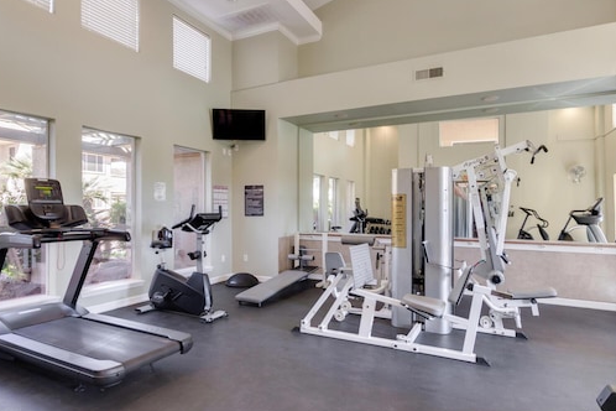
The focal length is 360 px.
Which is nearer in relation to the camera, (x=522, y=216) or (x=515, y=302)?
(x=515, y=302)

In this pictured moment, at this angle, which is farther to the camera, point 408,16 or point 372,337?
point 408,16

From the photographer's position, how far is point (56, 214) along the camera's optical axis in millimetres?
3338

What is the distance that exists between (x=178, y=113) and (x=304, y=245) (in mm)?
3423

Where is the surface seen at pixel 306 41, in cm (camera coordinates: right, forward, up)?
(-5, 752, 346)

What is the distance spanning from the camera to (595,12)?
554cm

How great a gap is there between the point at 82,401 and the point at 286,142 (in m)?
5.32

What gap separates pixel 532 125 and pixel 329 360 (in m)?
9.45

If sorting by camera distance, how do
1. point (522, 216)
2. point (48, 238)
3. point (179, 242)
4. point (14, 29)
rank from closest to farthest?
point (48, 238), point (14, 29), point (179, 242), point (522, 216)

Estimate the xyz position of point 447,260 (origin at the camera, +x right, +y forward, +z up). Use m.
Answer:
(1.60, 4.23, -0.63)

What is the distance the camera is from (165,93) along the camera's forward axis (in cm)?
578

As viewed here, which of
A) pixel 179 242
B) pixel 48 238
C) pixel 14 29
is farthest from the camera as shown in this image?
pixel 179 242

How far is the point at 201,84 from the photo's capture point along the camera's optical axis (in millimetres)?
6503

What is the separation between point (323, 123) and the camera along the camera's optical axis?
7318mm

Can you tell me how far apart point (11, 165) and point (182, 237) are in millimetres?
2708

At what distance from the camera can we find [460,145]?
34.4ft

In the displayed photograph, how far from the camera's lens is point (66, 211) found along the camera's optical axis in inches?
137

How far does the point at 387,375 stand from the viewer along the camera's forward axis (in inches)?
122

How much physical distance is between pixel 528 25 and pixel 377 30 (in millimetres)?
2504

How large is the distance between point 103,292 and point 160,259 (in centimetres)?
101

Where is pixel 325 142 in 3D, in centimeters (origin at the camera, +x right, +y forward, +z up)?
(55, 1125, 196)

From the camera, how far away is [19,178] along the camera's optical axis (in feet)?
13.6
